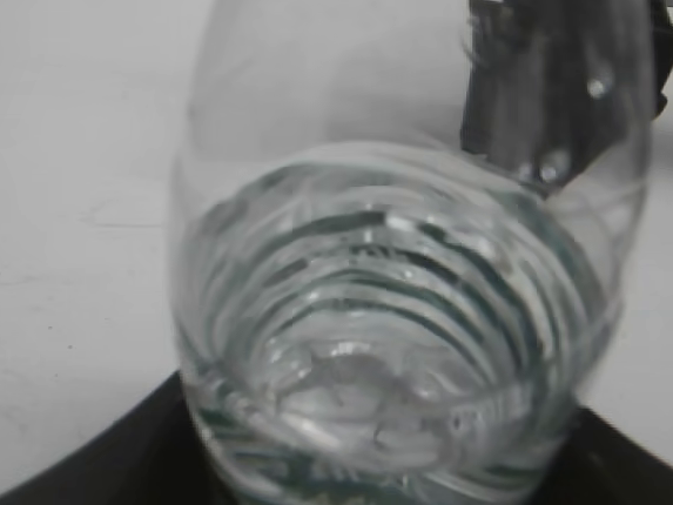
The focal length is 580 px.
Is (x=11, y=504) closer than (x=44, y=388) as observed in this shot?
Yes

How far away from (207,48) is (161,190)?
0.155 m

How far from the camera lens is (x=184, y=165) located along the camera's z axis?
0.284 m

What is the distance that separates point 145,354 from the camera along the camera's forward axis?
199 mm

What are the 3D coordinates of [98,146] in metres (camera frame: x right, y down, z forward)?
(-0.119, -0.053, 0.293)

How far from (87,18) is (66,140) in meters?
0.167

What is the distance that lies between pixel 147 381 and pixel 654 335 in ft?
0.589

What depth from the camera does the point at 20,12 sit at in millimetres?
418

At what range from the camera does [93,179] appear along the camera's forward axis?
0.893 ft

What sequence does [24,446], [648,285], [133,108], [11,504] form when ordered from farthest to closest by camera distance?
[133,108] > [648,285] > [24,446] > [11,504]

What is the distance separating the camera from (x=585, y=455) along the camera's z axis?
84 millimetres

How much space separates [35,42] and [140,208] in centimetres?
20.2

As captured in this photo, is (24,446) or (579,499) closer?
(579,499)

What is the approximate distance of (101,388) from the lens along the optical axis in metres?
0.188

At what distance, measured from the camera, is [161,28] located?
408mm

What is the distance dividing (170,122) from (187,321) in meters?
0.147

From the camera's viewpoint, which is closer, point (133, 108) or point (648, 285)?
point (648, 285)

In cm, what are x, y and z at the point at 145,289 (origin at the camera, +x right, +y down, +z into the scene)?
(-7.2, 1.4, 22.2)

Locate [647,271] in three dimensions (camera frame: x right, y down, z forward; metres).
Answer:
(0.128, 0.008, 0.237)

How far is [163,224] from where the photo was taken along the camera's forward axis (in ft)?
0.819

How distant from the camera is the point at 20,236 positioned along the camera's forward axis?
24.1 centimetres

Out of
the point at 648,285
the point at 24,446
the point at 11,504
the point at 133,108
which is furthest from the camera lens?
the point at 133,108

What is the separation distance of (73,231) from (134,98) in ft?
0.387
